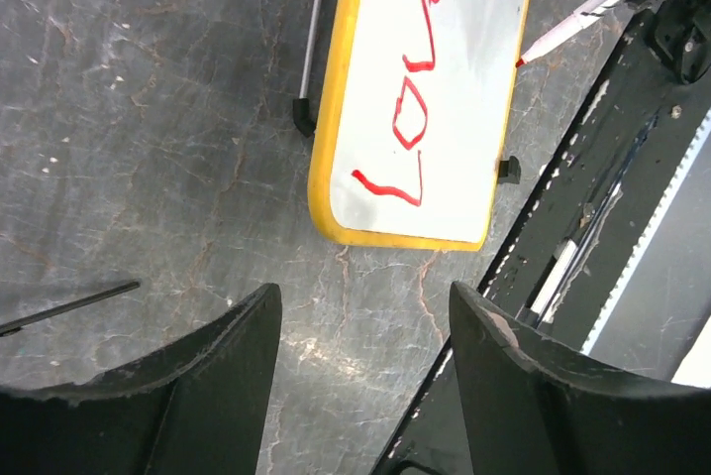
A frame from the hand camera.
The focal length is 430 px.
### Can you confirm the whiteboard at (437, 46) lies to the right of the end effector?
Yep.

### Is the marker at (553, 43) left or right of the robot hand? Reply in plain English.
I'm going with right.

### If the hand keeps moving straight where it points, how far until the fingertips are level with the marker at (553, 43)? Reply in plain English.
12.7 cm more.

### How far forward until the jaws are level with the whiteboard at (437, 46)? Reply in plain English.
10.4 cm or so.

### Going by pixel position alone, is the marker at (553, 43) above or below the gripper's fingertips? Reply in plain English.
The marker at (553, 43) appears above the gripper's fingertips in the image.

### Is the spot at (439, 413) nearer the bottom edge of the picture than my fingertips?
Yep.

